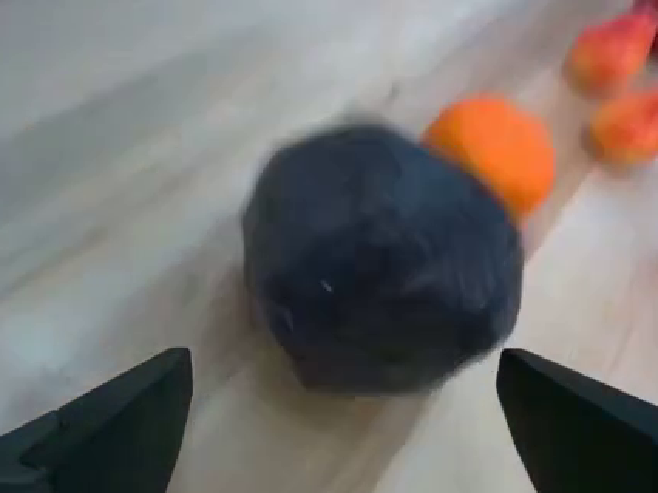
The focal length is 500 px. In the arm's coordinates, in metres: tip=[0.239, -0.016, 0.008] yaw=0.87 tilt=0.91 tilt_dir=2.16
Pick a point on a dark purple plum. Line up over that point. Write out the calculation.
Dark purple plum: pixel (382, 254)
Where the gripper would land: (355, 370)
Error right in the picture: about -0.007 m, after correcting for the viewing angle (in raw pixels, the point is right of the landing spot)
Error up in the picture: about 0.011 m
Picture right, in the arm's axes = (cos(yaw), sin(yaw)) = (cos(0.87), sin(0.87)) = (0.645, 0.764)
Picture up, in the arm's axes = (-sin(yaw), cos(yaw)) = (-0.764, 0.645)
Move = error right * picture right + error up * picture up = -0.007 * (0.645, 0.764) + 0.011 * (-0.764, 0.645) = (-0.013, 0.002) m
New position = tip + move = (0.239, -0.016) + (-0.013, 0.002) = (0.226, -0.014) m
Distance to move = sqrt((-0.013)^2 + 0.002^2) = 0.013 m
Already lined up (within 0.02 m)? 0.013 < 0.02, so yes
